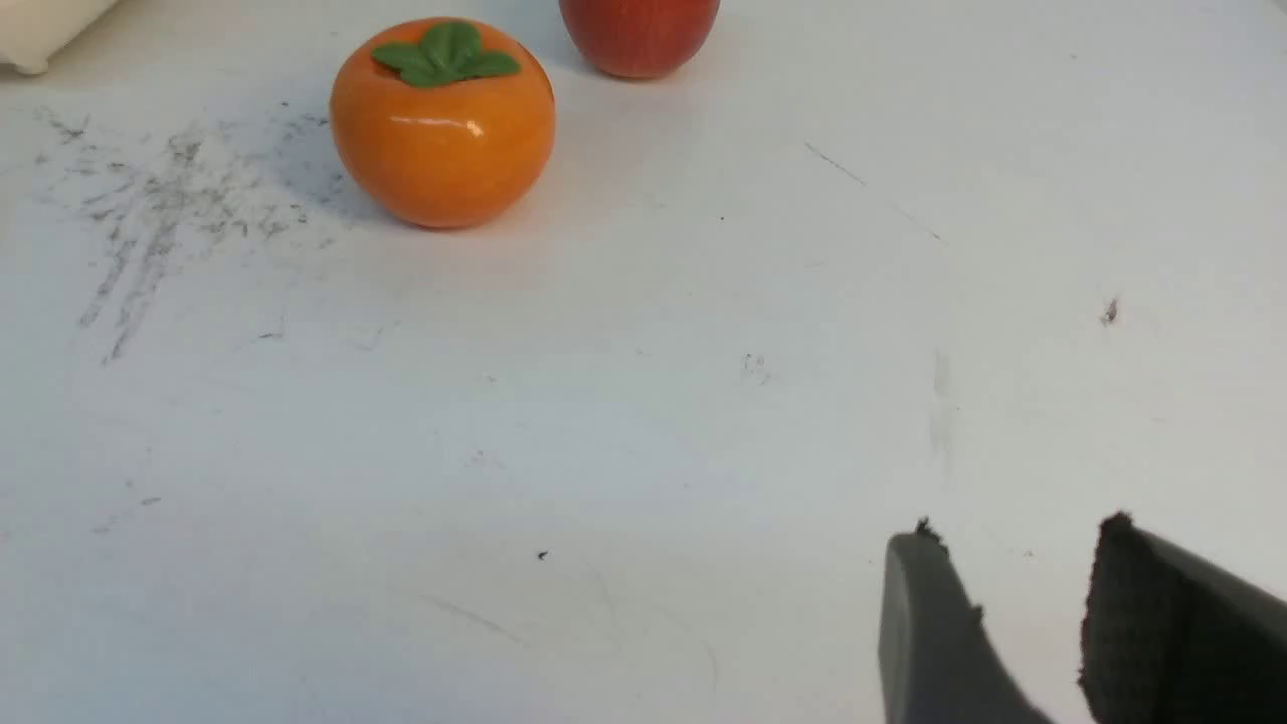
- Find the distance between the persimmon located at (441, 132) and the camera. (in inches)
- Roughly 12.6 in from the viewpoint.
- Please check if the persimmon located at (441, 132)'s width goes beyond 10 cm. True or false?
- False
